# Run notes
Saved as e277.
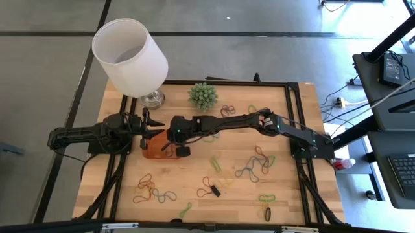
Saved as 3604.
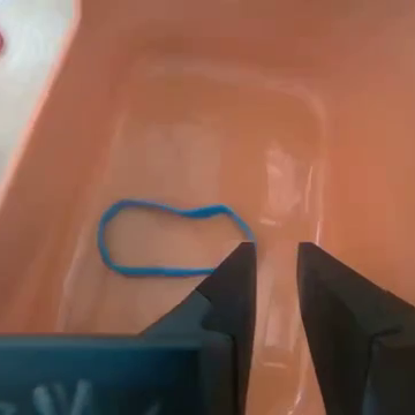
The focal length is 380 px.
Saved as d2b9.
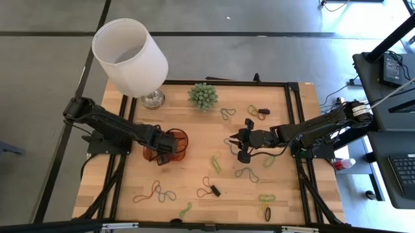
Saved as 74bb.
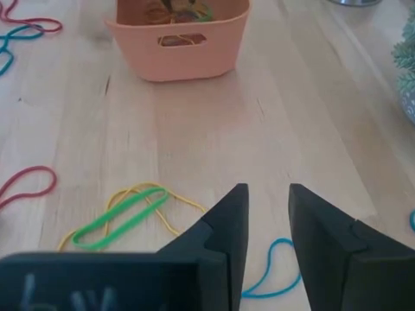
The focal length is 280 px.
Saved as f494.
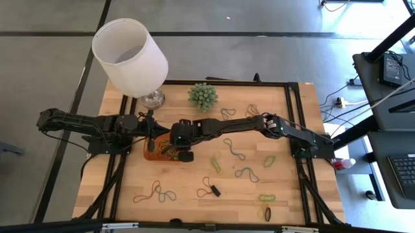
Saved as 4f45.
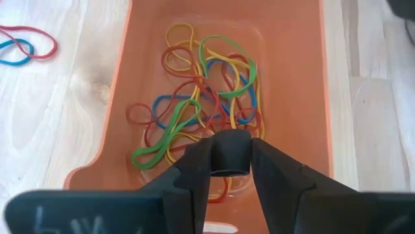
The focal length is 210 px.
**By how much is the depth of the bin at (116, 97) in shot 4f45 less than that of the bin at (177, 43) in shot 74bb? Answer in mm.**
125 millimeters

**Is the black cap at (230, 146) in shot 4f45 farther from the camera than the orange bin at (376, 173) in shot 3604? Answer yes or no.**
no

